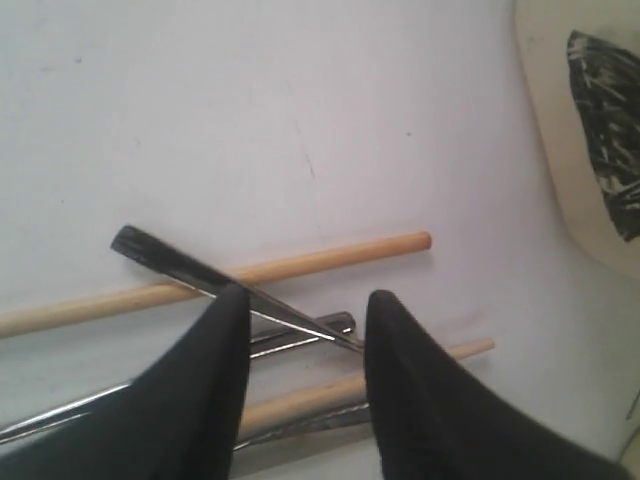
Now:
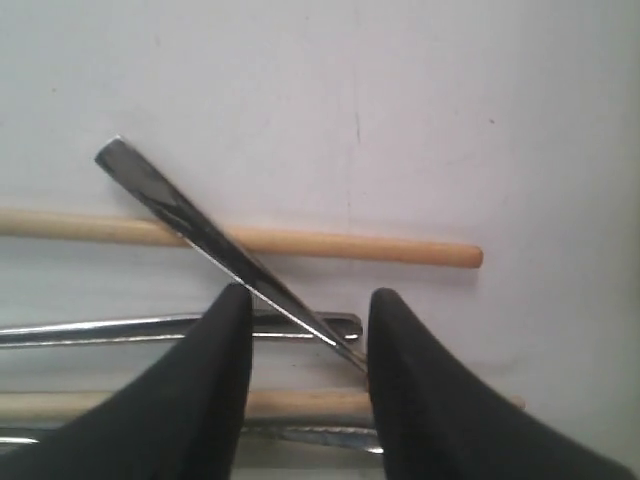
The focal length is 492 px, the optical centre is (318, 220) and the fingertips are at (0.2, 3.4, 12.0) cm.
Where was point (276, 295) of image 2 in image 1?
[281, 314]
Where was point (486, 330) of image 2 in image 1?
[448, 295]
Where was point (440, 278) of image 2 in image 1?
[403, 264]
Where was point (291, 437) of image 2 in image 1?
[319, 426]
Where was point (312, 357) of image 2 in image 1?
[321, 356]
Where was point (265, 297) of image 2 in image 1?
[272, 318]
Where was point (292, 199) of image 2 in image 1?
[274, 234]
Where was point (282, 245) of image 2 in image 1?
[276, 272]
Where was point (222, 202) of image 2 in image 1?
[220, 252]
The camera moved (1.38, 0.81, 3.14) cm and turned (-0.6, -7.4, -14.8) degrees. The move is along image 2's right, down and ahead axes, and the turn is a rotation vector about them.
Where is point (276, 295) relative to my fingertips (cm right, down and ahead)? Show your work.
In image 1: (281, 314)
Lens distortion: small
With the camera's turn undone = (281, 314) rotated by (0.6, 7.4, 14.8) degrees = (322, 304)
Shift in x = 322 - 276 = 46 px
Pixels from centre = 322 - 318 = 4 px
Depth = (focal length * move right - pixels from centre * move ahead) / shift = (492 * 1.38 - 4 * 3.14) / 46 = (678.96 - 12.56) / 46 = 666.4 / 46 = 14.5 cm
Right of the camera = (x - centre x) * depth / focal length = (276 - 318) * 14.5 / 492 = -1.2 cm
Down from the camera = (y - centre y) * depth / focal length = (295 - 220) * 14.5 / 492 = 2.2 cm
From the fingertips = (right, down, depth) - fingertips = (-1.2, 2.2, 14.5) - (0.2, 3.4, 12.0) = (-1.4, -1.2, 2.5) cm
If I closed now, would that point be between the fingertips? no
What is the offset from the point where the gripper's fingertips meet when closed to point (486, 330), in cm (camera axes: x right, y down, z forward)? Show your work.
In image 1: (448, 295)
Lens distortion: small
With the camera's turn undone = (448, 295) rotated by (0.6, 7.4, 14.8) degrees = (493, 333)
Shift in x = 493 - 486 = 7 px, too small to triangulate
Depth by eye ≈ 16.3 cm
Right of the camera = (x - centre x) * depth / focal length = (486 - 318) * 16.3 / 492 = 5.6 cm
Down from the camera = (y - centre y) * depth / focal length = (330 - 220) * 16.3 / 492 = 3.6 cm
From the fingertips = (right, down, depth) - fingertips = (5.6, 3.6, 16.3) - (0.2, 3.4, 12.0) = (5.4, 0.2, 4.3) cm
If I closed now, would that point be between the fingertips? no
